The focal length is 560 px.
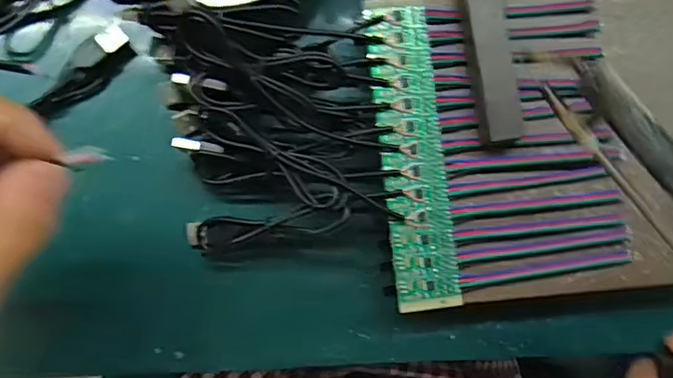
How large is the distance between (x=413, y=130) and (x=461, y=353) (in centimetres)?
13.4

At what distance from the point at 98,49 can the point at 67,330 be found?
0.15 m

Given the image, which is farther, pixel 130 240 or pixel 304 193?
pixel 130 240

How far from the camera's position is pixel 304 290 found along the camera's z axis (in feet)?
1.06

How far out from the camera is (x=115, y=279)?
303 mm

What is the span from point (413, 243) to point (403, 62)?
9.7 cm

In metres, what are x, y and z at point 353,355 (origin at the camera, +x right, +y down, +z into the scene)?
(0.010, 0.093, 0.312)

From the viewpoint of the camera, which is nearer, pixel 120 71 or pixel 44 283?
pixel 44 283

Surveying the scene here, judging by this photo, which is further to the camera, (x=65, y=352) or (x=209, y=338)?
(x=209, y=338)

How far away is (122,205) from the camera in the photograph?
0.31 m

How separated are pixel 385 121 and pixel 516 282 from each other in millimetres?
112

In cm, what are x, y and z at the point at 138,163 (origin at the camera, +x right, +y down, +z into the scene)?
(-10.7, -1.4, 31.3)

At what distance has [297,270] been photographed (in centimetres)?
32.7

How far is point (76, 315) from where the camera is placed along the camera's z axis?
291mm

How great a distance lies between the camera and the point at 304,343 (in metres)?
0.32

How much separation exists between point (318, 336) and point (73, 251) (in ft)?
0.44

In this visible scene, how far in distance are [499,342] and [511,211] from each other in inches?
3.20

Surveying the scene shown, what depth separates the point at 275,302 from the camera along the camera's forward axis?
12.68 inches

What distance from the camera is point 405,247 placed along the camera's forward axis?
0.948ft

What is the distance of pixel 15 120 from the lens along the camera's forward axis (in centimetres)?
19.2

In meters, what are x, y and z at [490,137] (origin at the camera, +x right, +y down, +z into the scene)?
(0.080, -0.026, 0.282)
